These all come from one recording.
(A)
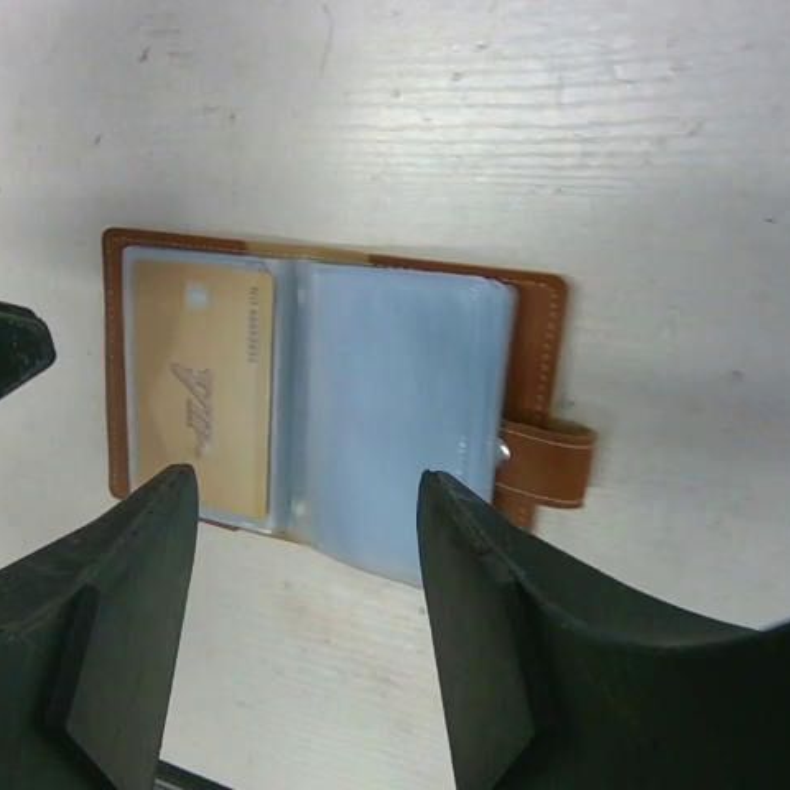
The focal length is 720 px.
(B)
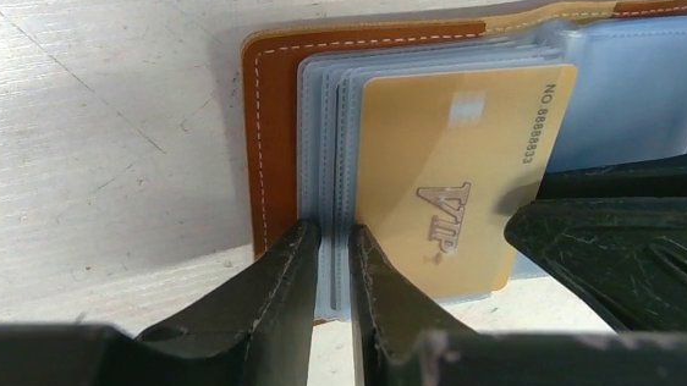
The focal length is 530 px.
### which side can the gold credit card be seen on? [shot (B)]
right

